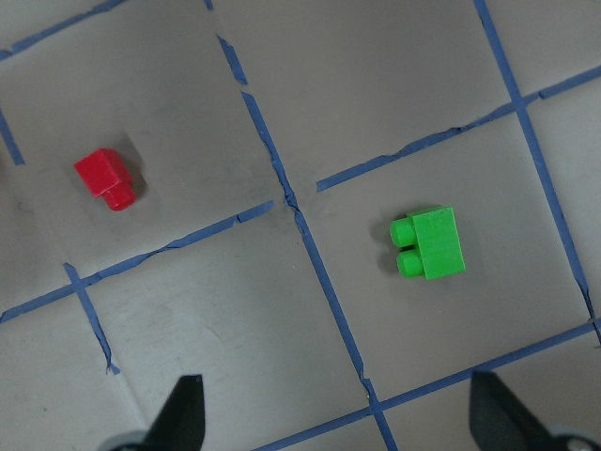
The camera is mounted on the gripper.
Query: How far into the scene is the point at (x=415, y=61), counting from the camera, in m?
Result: 0.421
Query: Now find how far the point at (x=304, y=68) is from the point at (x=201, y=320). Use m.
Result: 0.276
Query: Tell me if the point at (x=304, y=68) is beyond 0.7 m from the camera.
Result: No.
